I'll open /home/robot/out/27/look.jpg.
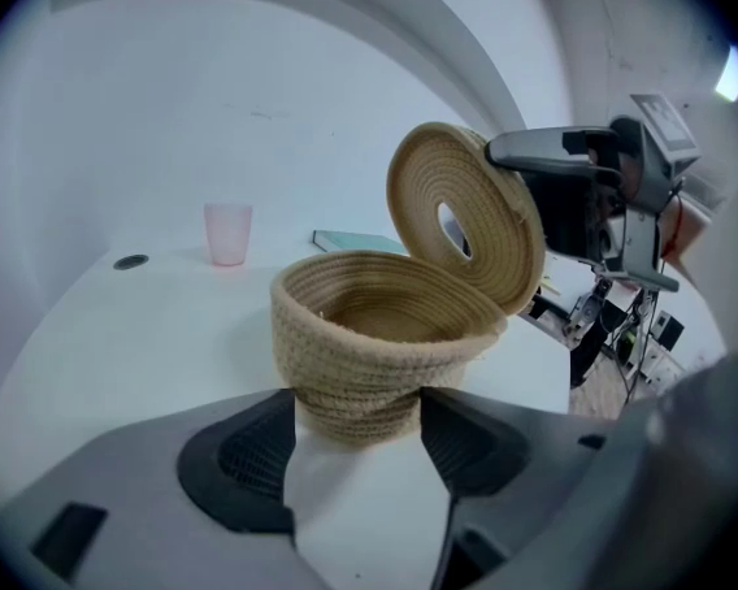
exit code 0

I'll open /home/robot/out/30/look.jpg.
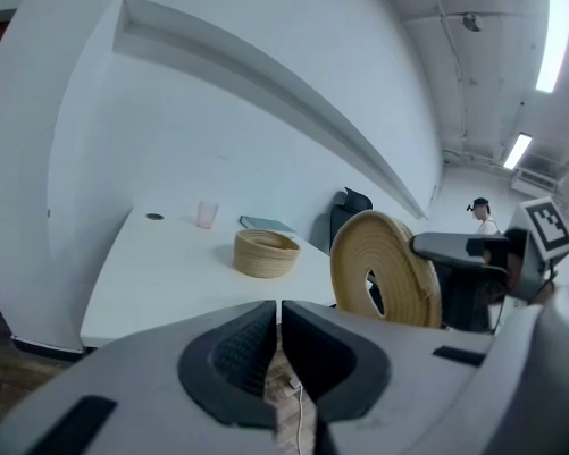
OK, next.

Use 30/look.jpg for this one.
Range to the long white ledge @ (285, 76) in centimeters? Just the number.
60.5
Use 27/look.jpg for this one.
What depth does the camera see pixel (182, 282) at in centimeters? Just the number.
21.0
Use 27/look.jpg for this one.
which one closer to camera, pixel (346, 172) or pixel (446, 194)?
pixel (446, 194)
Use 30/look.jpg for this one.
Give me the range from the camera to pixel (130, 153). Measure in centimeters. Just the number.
47.2
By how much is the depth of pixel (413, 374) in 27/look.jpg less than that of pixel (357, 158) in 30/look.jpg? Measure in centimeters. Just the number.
119.5
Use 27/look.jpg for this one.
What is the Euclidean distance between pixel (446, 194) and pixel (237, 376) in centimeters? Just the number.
26.1
